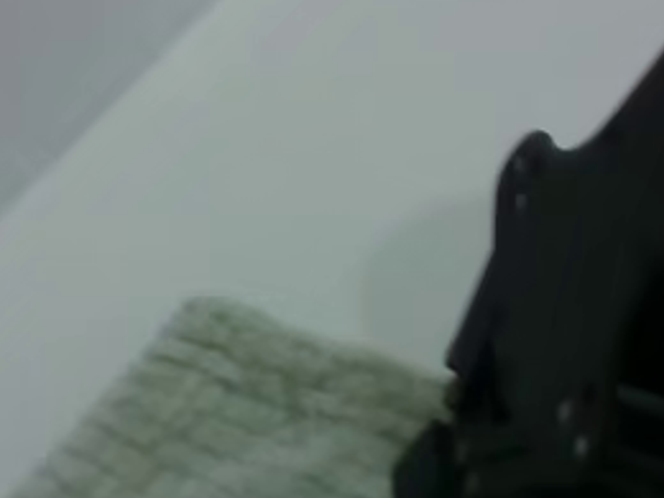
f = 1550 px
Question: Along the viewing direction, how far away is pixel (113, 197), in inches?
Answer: The camera sees pixel (113, 197) at a depth of 18.5 inches.

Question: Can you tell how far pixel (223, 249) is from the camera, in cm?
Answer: Pixel (223, 249) sits 43.9 centimeters from the camera.

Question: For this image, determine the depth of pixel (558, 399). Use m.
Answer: Measured from the camera, pixel (558, 399) is 0.267 meters away.

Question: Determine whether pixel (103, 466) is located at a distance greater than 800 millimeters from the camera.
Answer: No.

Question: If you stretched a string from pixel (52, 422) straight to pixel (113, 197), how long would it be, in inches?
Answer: Between pixel (52, 422) and pixel (113, 197), the distance is 3.6 inches.

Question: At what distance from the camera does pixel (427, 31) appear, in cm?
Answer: The distance between the lens and pixel (427, 31) is 49.2 centimeters.

